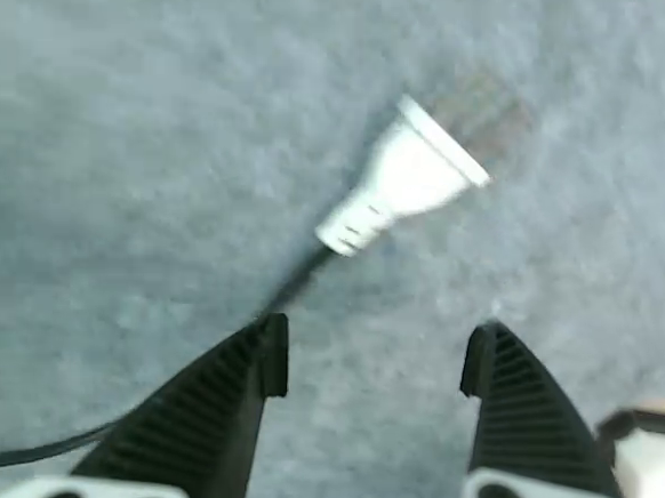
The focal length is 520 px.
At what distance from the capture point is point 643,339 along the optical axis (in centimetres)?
15.3

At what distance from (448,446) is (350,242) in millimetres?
91

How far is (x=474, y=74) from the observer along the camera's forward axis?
0.366ft

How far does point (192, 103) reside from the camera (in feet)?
0.379

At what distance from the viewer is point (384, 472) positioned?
190mm

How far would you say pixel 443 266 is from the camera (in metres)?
0.139

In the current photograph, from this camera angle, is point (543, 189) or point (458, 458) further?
point (458, 458)

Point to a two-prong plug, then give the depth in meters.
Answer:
[408, 176], 0.116 meters

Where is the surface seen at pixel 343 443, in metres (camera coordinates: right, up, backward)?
(0.004, -0.067, -0.182)

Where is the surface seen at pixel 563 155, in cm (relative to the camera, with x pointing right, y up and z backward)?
(5.5, 2.2, -12.2)

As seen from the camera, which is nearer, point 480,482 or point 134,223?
point 480,482

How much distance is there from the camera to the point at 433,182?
0.377 ft

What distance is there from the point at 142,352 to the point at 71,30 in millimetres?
92

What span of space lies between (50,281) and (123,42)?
0.071 metres

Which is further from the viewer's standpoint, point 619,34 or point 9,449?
point 9,449

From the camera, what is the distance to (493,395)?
0.323 feet

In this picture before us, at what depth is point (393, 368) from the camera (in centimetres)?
16.1
